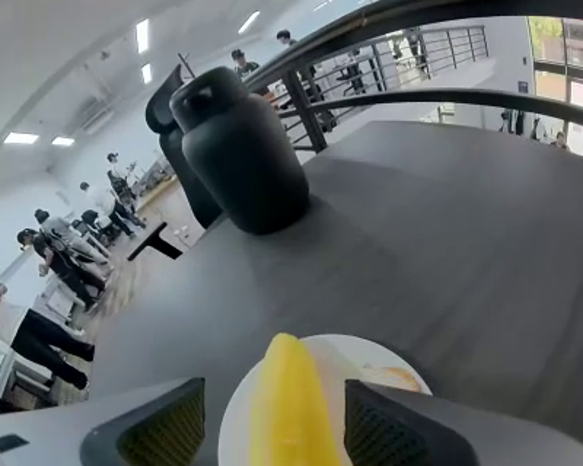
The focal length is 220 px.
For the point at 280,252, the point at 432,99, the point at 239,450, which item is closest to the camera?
the point at 239,450

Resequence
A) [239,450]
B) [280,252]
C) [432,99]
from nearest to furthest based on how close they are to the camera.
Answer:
[239,450] → [280,252] → [432,99]

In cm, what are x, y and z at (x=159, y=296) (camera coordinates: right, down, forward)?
(-22.0, 9.9, 31.6)

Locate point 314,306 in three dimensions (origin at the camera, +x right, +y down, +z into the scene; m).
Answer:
(0.021, 0.066, 0.191)

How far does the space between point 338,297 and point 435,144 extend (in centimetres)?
30.8

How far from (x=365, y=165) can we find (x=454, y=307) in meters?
0.268

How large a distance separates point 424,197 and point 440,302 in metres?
0.140

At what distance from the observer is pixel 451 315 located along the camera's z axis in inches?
5.36

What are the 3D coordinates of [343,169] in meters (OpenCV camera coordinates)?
(0.086, -0.107, 0.371)

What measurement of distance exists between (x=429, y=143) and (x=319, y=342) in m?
0.359

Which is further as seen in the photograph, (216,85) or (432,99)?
(432,99)

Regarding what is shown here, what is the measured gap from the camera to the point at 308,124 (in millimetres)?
876

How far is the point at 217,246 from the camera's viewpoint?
0.348 meters

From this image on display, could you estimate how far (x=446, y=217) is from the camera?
207 mm

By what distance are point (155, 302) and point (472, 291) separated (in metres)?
0.411

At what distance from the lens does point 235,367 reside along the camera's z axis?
171 millimetres

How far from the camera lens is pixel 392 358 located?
124 mm

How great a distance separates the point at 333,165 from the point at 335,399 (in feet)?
1.193

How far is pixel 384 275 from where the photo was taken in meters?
0.187

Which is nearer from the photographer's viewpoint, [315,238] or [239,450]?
[239,450]

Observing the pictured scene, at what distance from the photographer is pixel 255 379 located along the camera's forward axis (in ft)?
0.472

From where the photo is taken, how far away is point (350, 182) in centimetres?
32.9

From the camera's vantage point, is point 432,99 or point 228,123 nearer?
point 228,123
